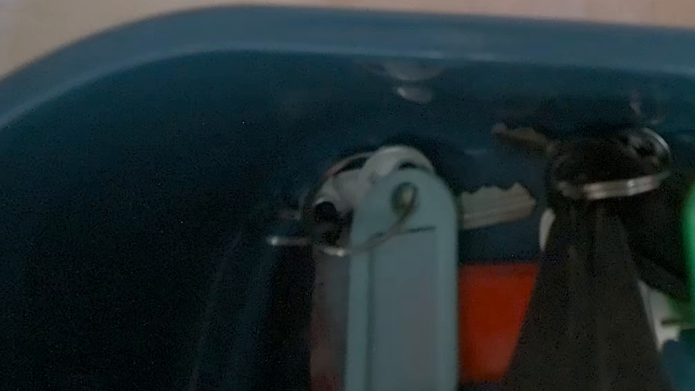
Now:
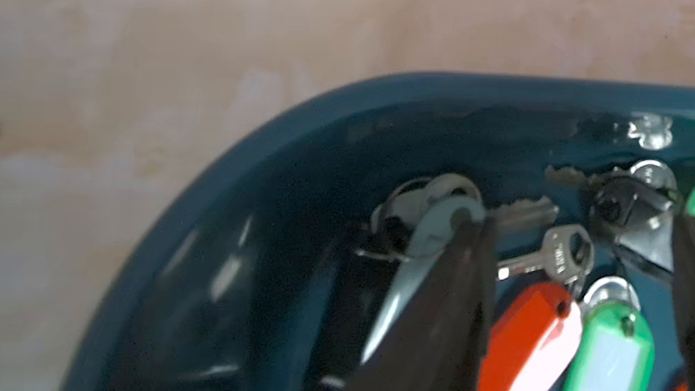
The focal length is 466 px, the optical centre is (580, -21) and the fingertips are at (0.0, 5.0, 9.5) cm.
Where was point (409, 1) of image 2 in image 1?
out of view
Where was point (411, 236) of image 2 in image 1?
[347, 226]
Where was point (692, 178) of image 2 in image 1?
out of view
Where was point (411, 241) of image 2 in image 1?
[347, 232]
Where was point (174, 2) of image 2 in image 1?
out of view
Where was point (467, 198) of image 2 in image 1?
[415, 177]
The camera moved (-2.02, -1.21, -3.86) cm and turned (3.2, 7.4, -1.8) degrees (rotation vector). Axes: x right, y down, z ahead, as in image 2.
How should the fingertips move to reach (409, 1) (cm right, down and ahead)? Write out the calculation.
Match in image 1: out of view, so can't triangulate
Depth: about 16.0 cm
Right of the camera = (x - centre x) * depth / focal length = (409 - 580) * 16.0 / 466 = -5.9 cm
Down from the camera = (y - centre y) * depth / focal length = (1 - (-21)) * 16.0 / 466 = 0.8 cm
From the fingertips = (right, down, depth) - fingertips = (-5.9, 0.8, 16.0) - (0.0, 5.0, 9.5) = (-5.9, -4.2, 6.5) cm
If I closed now, would that point be between the fingertips? no
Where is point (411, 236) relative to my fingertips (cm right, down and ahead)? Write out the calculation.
Match in image 1: (347, 226)
Lens distortion: small
Corrected for the turn = (347, 226) rotated by (-3.2, -7.4, 1.8) degrees = (247, 273)
Shift in x = 247 - 411 = -164 px
Pixels from centre = 247 - 580 = -333 px
Depth = (focal length * move right - pixels from centre * move ahead) / shift = (466 * (-2.02) - (-333) * (-3.86)) / (-164) = (-941.32 - 1285.38) / (-164) = -2226.7 / (-164) = 13.6 cm
Right of the camera: about -5.0 cm
Down from the camera: about 7.0 cm
From the fingertips = (right, down, depth) - fingertips = (-5.0, 7.0, 13.6) - (0.0, 5.0, 9.5) = (-5.0, 2.0, 4.1) cm
If I closed now, would that point be between the fingertips? no
